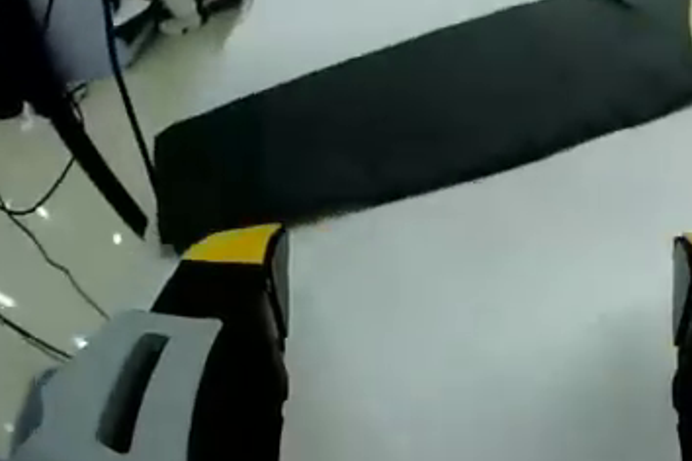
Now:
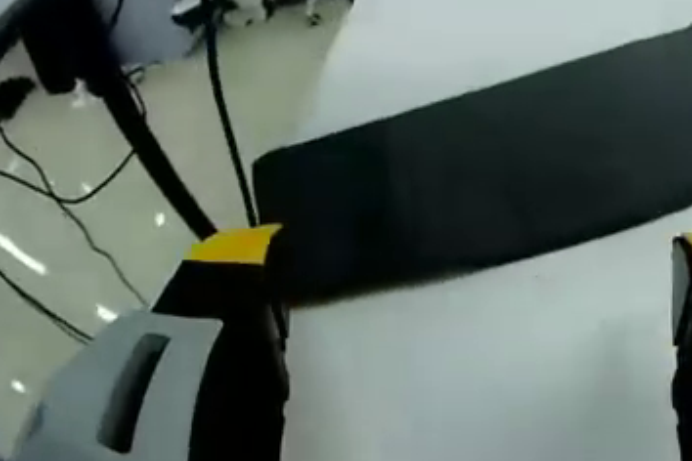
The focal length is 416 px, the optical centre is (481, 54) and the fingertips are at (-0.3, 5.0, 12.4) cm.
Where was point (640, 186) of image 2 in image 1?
[509, 136]
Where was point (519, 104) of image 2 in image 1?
[397, 66]
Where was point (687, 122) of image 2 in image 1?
[564, 75]
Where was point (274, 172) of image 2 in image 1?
[171, 142]
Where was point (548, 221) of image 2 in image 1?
[415, 172]
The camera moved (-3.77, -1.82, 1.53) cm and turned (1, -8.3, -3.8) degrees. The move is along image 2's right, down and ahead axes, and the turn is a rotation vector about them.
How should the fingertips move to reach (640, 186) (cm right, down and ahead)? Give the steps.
Match in image 1: (509, 136)
Lens distortion: too large to triangulate
Estimated depth ≈ 18.2 cm
Right of the camera ≈ 7.6 cm
Down from the camera ≈ 6.3 cm
From the fingertips = (right, down, depth) − fingertips = (7.6, 6.3, 18.2) − (-0.3, 5.0, 12.4) = (7.9, 1.3, 5.8) cm
Would closing now pinch that exact spot? no
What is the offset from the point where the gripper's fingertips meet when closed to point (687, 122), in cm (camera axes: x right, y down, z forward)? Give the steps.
Match in image 1: (564, 75)
Lens distortion: too large to triangulate
Estimated depth ≈ 21.7 cm
Right of the camera ≈ 11.9 cm
Down from the camera ≈ 3.9 cm
From the fingertips = (right, down, depth) − fingertips = (11.9, 3.9, 21.7) − (-0.3, 5.0, 12.4) = (12.2, -1.1, 9.3) cm
Would closing now pinch that exact spot? no
